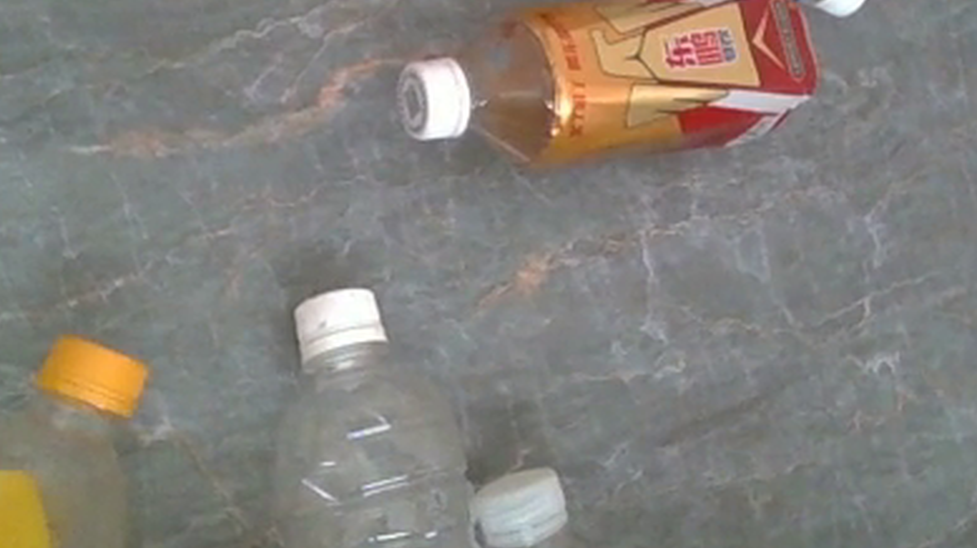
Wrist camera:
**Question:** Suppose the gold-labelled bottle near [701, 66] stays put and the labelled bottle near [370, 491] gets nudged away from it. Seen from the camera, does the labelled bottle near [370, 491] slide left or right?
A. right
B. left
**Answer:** B

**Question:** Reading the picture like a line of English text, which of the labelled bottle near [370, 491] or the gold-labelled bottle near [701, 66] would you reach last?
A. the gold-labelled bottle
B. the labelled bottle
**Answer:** A

